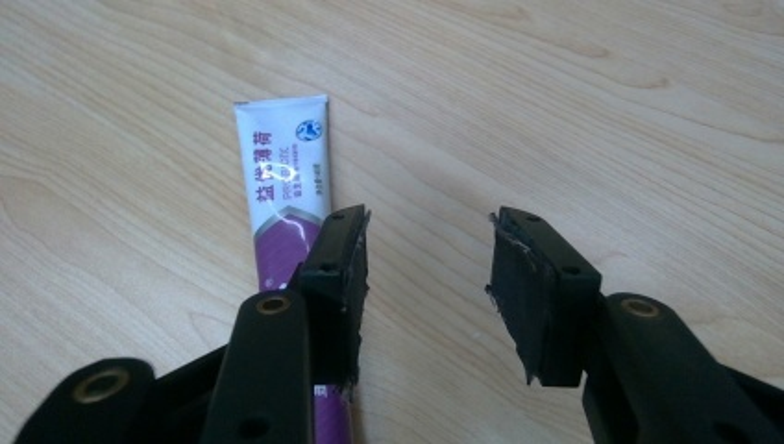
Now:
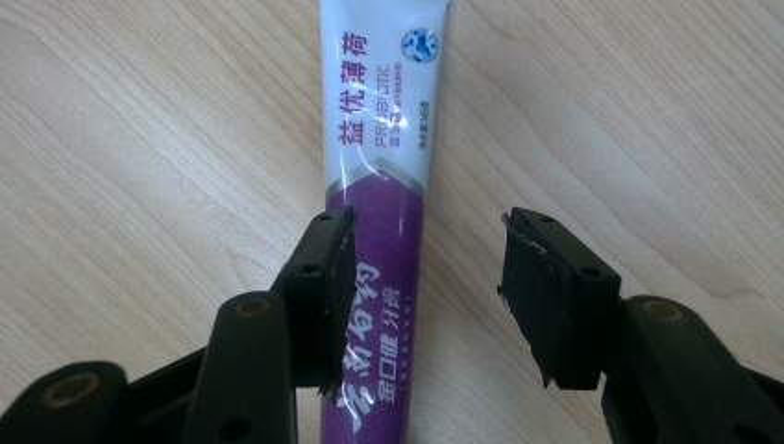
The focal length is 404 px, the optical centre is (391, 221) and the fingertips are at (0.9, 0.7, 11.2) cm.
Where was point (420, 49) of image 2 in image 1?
[309, 132]
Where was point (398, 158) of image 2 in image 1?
[301, 203]
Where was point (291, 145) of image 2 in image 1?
[229, 219]
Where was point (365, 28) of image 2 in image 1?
[269, 127]
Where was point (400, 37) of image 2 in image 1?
[294, 128]
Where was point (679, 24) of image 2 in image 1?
[490, 83]
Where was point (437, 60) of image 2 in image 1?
[322, 137]
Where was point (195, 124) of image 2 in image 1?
[156, 220]
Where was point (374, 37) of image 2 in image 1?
[276, 132]
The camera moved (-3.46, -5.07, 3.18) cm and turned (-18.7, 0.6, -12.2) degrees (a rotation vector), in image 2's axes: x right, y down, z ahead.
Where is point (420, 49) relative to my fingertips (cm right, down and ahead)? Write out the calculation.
Match in image 1: (309, 132)
Lens distortion: small
Corrected for the turn = (309, 132) rotated by (18.7, -0.6, 12.2) degrees = (331, -42)
Parallax in y = -42 - 49 = -91 px
Pixels from centre = -42 - 221 = -263 px
Depth = (focal length * move down - pixels from centre * move ahead) / parallax = (404 * (-5.07) - (-263) * 3.18) / (-91) = (-2048.28 - (-836.34)) / (-91) = -1211.94 / (-91) = 13.3 cm
Right of the camera = (x - centre x) * depth / focal length = (420 - 391) * 13.3 / 404 = 1.0 cm
Down from the camera = (y - centre y) * depth / focal length = (49 - 221) * 13.3 / 404 = -5.7 cm
From the fingertips = (right, down, depth) - fingertips = (1.0, -5.7, 13.3) - (0.9, 0.7, 11.2) = (0.1, -6.4, 2.1) cm
Would closing now pinch that exact spot? no
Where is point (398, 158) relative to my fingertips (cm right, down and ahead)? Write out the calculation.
Match in image 1: (301, 203)
Lens distortion: small
Corrected for the turn = (301, 203) rotated by (18.7, -0.6, 12.2) degrees = (310, 43)
Parallax in y = 43 - 158 = -115 px
Pixels from centre = 43 - 221 = -178 px
Depth = (focal length * move down - pixels from centre * move ahead) / parallax = (404 * (-5.07) - (-178) * 3.18) / (-115) = (-2048.28 - (-566.04)) / (-115) = -1482.24 / (-115) = 12.9 cm
Right of the camera = (x - centre x) * depth / focal length = (398 - 391) * 12.9 / 404 = 0.2 cm
Down from the camera = (y - centre y) * depth / focal length = (158 - 221) * 12.9 / 404 = -2.0 cm
From the fingertips = (right, down, depth) - fingertips = (0.2, -2.0, 12.9) - (0.9, 0.7, 11.2) = (-0.7, -2.7, 1.7) cm
Would closing now pinch that exact spot? no
